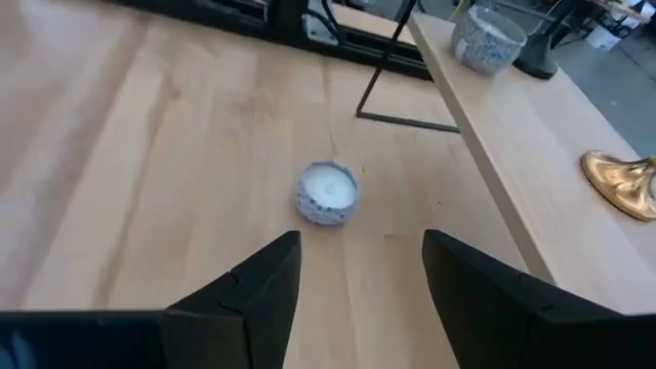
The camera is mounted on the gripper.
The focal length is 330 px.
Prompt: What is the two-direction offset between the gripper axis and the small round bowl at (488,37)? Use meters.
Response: 0.124 meters to the right and 0.076 meters up.

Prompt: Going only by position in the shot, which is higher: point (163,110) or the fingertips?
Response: Point (163,110).

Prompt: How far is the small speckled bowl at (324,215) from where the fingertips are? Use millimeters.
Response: 199 millimeters.

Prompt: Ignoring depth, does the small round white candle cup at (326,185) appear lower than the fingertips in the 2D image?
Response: No.

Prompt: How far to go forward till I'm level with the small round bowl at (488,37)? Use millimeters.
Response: 211 millimeters.

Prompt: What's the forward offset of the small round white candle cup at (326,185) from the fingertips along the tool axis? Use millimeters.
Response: 202 millimeters.

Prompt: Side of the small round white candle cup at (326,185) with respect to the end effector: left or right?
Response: Left.

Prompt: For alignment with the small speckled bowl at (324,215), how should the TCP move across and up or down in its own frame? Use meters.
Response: 0.016 meters to the left and 0.078 meters down.

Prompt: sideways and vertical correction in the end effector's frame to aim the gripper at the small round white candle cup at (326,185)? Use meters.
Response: 0.014 meters to the left and 0.055 meters down.

